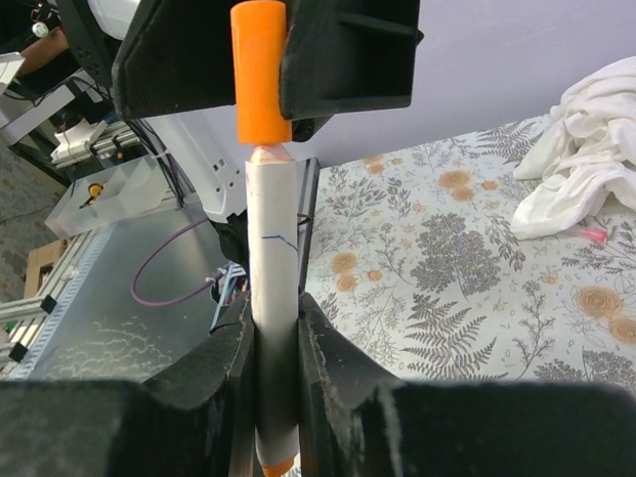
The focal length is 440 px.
- point (451, 62) range from camera: 29.2in
- point (239, 375)/point (231, 232) closer to camera: Point (239, 375)
- distance point (588, 125) to point (451, 62): 10.0in
- measured distance point (601, 120) to point (137, 259): 29.9in
